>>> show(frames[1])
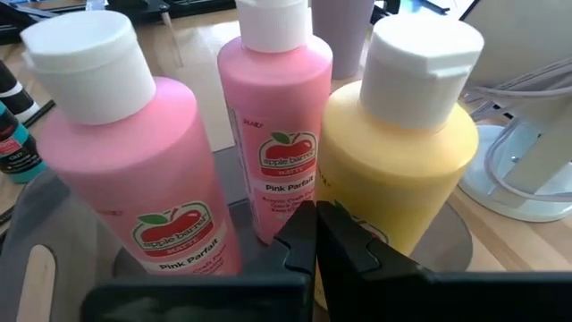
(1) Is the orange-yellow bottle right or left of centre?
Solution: Right.
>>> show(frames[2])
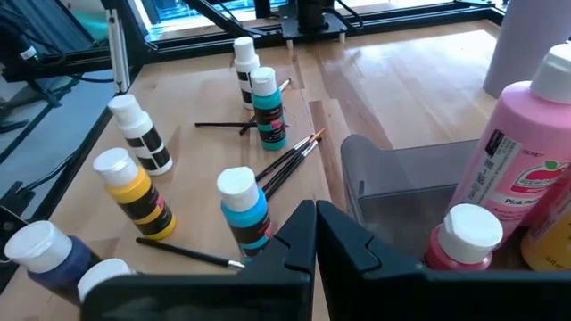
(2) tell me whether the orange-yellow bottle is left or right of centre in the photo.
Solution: Left.
